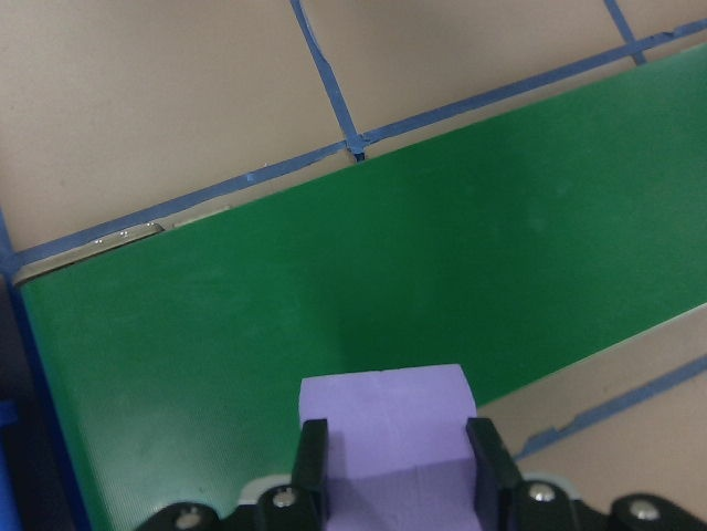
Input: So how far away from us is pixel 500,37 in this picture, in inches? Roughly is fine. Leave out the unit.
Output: 15
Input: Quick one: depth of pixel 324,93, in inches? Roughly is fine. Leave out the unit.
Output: 14
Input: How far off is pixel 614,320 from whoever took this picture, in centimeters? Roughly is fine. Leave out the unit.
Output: 29
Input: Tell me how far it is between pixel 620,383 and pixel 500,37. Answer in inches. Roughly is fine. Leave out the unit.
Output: 10
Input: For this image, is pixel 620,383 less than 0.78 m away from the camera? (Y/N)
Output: Y
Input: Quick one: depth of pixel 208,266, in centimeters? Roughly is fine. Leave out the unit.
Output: 27
